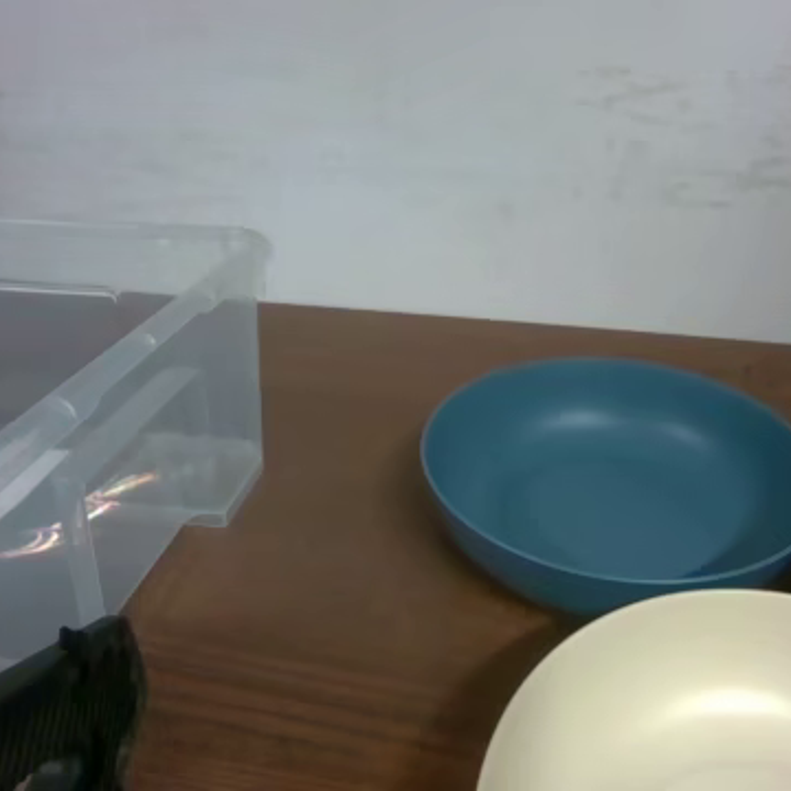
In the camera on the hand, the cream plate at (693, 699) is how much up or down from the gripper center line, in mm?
That's 147 millimeters down, gripper frame.

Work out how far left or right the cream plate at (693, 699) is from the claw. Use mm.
Roughly 79 millimeters right for the cream plate at (693, 699).

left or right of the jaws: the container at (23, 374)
Confirmed: left.

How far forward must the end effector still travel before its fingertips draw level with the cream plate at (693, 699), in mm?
126 millimeters from the fingertips.

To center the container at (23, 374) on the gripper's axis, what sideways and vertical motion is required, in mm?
Aligning the claw with the container at (23, 374) in gripper coordinates takes 285 millimeters left and 99 millimeters down.

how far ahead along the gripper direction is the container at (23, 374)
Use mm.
326 millimeters ahead.

